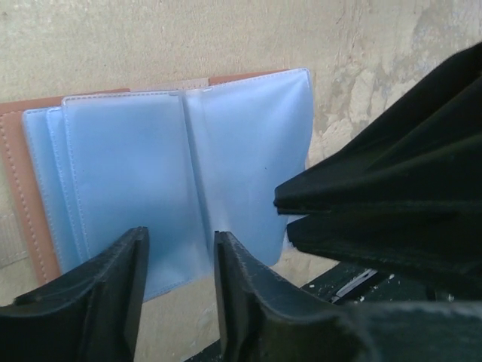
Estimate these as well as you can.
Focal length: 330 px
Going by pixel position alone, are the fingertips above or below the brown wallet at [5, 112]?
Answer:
The fingertips appear below the brown wallet at [5, 112] in the picture.
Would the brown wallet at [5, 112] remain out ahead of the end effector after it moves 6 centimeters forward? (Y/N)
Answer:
N
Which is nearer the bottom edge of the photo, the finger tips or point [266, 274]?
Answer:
Point [266, 274] is nearer the bottom of the photo than the finger tips.
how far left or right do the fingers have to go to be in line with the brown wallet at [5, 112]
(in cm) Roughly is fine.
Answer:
Probably 7 centimeters left.
